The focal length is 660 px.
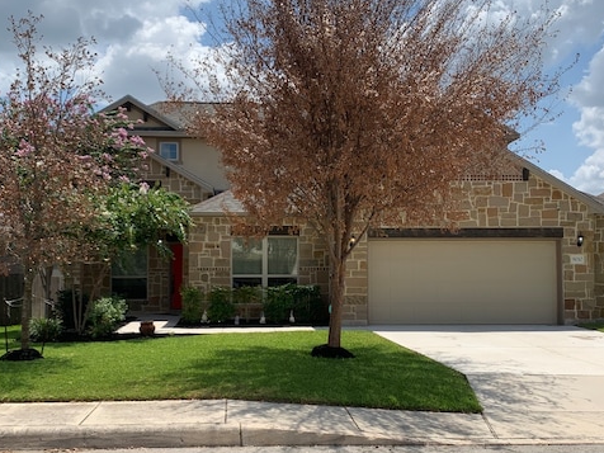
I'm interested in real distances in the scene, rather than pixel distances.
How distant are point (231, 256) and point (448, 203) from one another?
734 cm

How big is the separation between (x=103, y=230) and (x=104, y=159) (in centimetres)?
206

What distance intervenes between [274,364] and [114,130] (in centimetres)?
951

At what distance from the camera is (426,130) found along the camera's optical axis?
9.49 meters

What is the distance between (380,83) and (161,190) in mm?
7135

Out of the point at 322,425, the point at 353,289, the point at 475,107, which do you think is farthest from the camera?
the point at 353,289

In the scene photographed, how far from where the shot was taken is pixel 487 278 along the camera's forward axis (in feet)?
56.7

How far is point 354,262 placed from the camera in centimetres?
1663

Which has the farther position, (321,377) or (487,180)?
(487,180)

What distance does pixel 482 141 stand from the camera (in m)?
9.91

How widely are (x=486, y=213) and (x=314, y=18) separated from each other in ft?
29.7

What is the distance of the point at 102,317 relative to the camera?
13.9 meters

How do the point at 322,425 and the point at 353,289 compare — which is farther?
the point at 353,289

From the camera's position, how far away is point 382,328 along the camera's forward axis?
16.1 metres

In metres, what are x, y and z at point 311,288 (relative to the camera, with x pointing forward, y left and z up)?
(16.53, -0.24, -1.56)

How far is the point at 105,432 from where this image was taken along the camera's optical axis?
6483mm

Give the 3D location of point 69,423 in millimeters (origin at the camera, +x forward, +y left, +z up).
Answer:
(6743, 2427, -2049)

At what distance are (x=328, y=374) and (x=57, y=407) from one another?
3579 millimetres

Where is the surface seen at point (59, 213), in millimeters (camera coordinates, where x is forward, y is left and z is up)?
(9966, 3692, 192)

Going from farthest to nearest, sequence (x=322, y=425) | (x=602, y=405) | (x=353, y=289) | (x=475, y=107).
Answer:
(x=353, y=289) → (x=475, y=107) → (x=602, y=405) → (x=322, y=425)

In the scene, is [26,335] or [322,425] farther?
[26,335]

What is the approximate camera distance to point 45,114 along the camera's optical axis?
1016 cm

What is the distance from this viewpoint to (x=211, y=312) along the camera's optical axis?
53.4 ft
